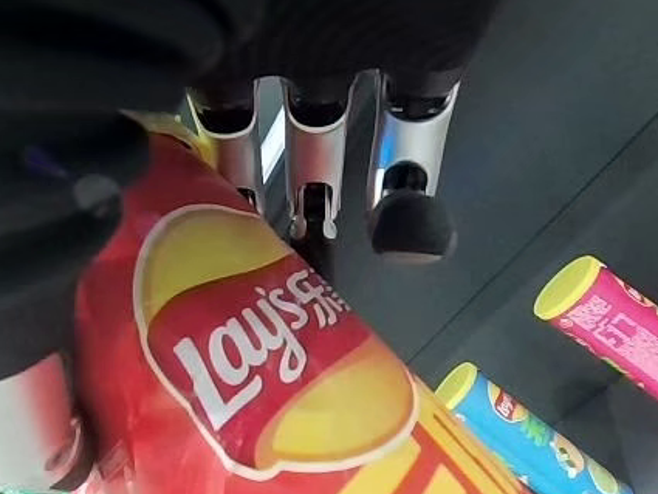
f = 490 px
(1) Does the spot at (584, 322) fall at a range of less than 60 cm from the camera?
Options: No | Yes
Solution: Yes
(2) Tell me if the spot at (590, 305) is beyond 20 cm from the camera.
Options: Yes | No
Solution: Yes
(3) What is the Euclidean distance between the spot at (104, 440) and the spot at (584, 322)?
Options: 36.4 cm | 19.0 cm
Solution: 36.4 cm
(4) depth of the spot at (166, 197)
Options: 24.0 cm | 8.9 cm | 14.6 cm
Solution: 8.9 cm
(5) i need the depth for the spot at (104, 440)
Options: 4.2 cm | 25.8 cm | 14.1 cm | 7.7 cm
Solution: 7.7 cm
